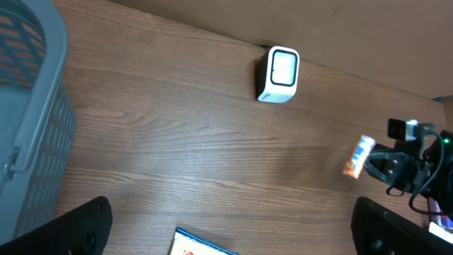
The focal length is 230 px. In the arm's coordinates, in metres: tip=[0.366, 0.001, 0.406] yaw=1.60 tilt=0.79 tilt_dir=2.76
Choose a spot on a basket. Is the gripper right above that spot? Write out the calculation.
Basket: at (37, 110)
Where the gripper would land: (150, 190)
Gap right in the picture ≈ -0.123 m
Gap up in the picture ≈ 0.073 m
Picture right, in the arm's axes = (cos(yaw), sin(yaw)) = (cos(1.60), sin(1.60)) = (-0.029, 1.000)
Picture up, in the arm's axes = (-sin(yaw), cos(yaw)) = (-1.000, -0.029)
Move = gap right · picture right + gap up · picture up = -0.123 · (-0.029, 1.000) + 0.073 · (-1.000, -0.029) = (-0.069, -0.125) m
Target = tip + move = (0.366, 0.001) + (-0.069, -0.125) = (0.297, -0.124) m
Length of the move = √((-0.069)² + (-0.125)²) = 0.143 m
Lined up (within 0.02 m)? 0.143 ≥ 0.02, so no
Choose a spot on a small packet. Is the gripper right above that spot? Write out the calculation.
Small packet: at (352, 167)
Where the gripper would land: (150, 190)
Gap right in the picture ≈ 0.312 m
Gap up in the picture ≈ 0.044 m
Picture right, in the arm's axes = (cos(yaw), sin(yaw)) = (cos(1.60), sin(1.60)) = (-0.029, 1.000)
Picture up, in the arm's axes = (-sin(yaw), cos(yaw)) = (-1.000, -0.029)
Move = gap right · picture right + gap up · picture up = 0.312 · (-0.029, 1.000) + 0.044 · (-1.000, -0.029) = (-0.053, 0.311) m
Target = tip + move = (0.366, 0.001) + (-0.053, 0.311) = (0.313, 0.312) m
Length of the move = √((-0.053)² + 0.311²) = 0.315 m
Lined up (within 0.02 m)? 0.315 ≥ 0.02, so no
